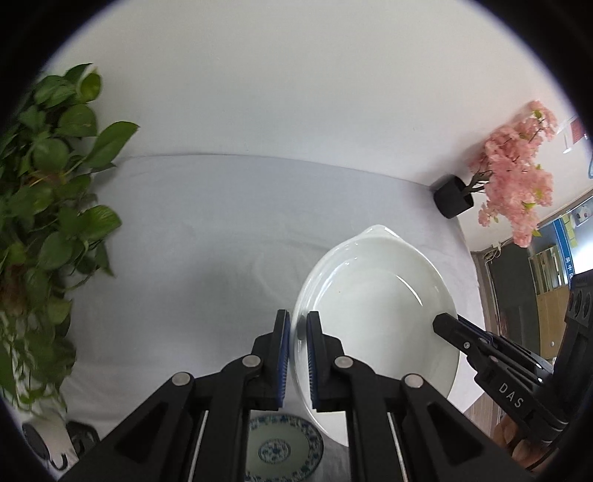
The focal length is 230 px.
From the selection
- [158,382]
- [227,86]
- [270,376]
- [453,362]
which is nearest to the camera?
[270,376]

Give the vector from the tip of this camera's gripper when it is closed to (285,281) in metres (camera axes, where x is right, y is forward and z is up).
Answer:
(-0.020, 0.274, -0.011)

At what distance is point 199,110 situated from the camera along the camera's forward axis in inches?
13.39

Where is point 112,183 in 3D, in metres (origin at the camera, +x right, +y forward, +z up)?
(-0.396, 0.352, 0.155)

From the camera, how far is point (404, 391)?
5.8 cm

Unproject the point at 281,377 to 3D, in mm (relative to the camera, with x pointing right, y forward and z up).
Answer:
(-6, 74, -44)

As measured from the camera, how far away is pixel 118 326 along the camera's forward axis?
0.281 meters

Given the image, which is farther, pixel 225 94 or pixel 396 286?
pixel 225 94

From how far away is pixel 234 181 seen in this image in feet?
1.456

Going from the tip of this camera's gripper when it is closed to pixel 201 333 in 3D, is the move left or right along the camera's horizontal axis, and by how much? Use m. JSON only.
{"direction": "left", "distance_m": 0.153}

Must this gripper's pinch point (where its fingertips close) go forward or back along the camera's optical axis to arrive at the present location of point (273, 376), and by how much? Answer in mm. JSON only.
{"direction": "back", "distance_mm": 59}

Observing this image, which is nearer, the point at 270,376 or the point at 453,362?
the point at 270,376

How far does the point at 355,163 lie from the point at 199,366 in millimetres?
575

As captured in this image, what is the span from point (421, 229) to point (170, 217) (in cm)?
63.2

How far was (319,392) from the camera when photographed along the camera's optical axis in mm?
65

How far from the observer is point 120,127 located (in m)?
0.245

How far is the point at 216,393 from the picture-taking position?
57mm

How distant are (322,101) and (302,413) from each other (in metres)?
0.574

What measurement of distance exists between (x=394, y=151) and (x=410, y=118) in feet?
0.384

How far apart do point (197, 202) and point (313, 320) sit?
0.381 metres

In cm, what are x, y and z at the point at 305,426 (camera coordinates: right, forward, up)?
(1.6, 31.4, -29.5)

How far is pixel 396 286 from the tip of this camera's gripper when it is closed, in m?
0.077

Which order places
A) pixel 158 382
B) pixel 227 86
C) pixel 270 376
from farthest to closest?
pixel 227 86, pixel 158 382, pixel 270 376

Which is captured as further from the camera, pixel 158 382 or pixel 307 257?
pixel 307 257

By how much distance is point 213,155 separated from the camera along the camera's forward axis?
0.451 m

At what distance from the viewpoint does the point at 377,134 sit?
45.6cm

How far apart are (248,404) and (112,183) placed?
52.0 cm
